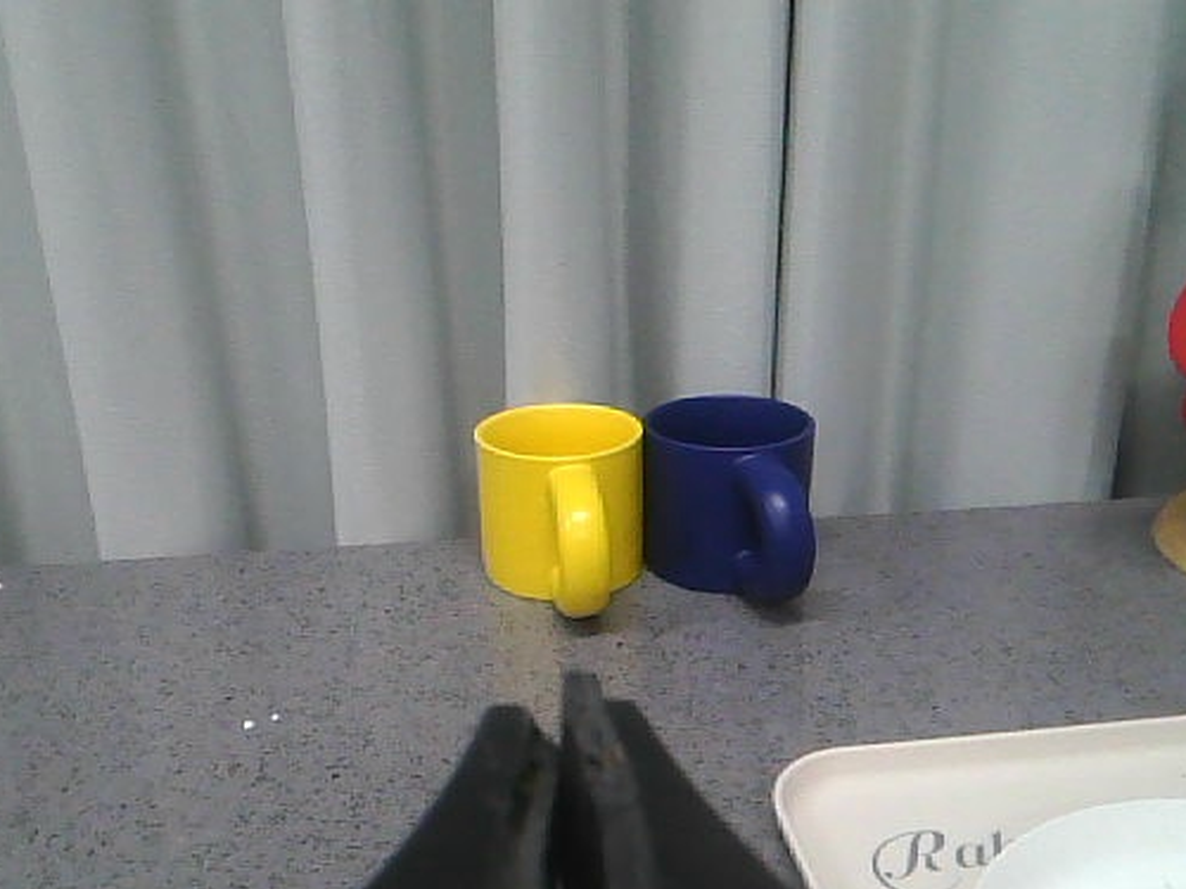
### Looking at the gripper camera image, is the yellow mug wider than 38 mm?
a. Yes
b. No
a

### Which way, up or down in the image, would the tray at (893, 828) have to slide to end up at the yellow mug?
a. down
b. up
b

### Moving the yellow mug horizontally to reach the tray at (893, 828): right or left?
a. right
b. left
a

